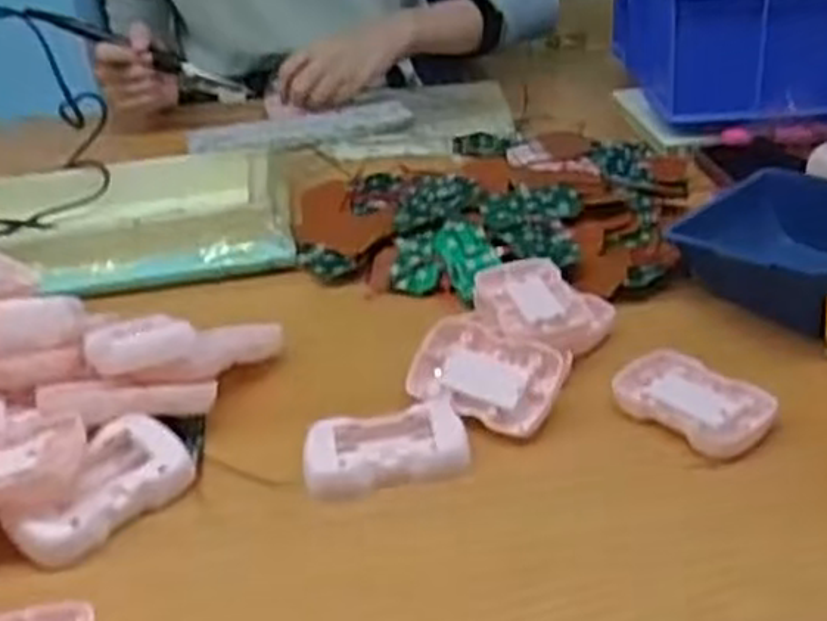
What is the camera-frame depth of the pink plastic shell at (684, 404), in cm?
57.6
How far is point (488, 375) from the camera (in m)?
0.577
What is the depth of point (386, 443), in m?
0.537
